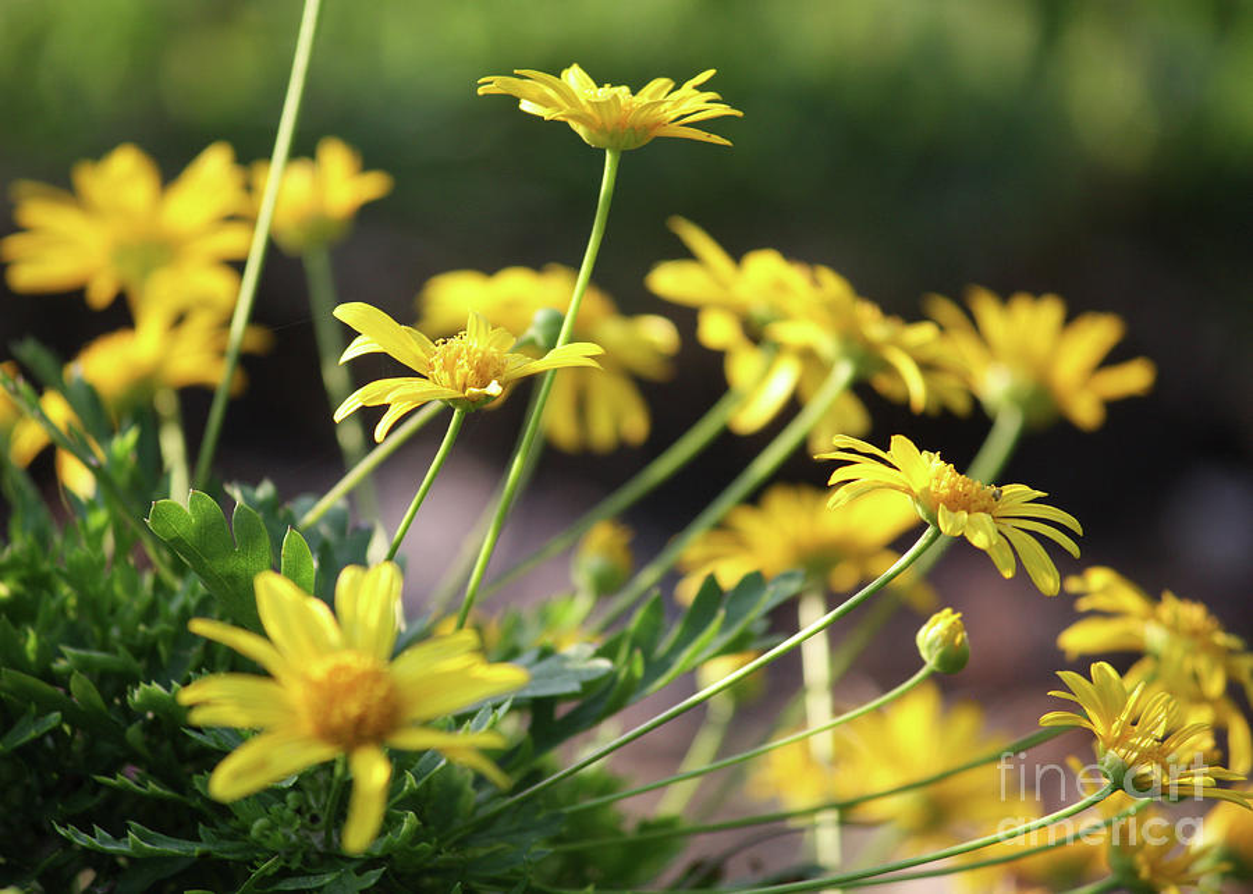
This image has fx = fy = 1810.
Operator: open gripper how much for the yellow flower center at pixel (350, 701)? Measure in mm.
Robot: 15 mm
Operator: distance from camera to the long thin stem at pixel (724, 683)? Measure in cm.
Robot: 29.7 cm
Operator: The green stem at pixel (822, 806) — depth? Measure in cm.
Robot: 34.5 cm
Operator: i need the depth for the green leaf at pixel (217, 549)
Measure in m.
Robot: 0.302 m
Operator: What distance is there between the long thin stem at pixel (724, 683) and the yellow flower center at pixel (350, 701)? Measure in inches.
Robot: 2.6 in
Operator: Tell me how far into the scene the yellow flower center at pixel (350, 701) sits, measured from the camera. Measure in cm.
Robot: 26.3 cm
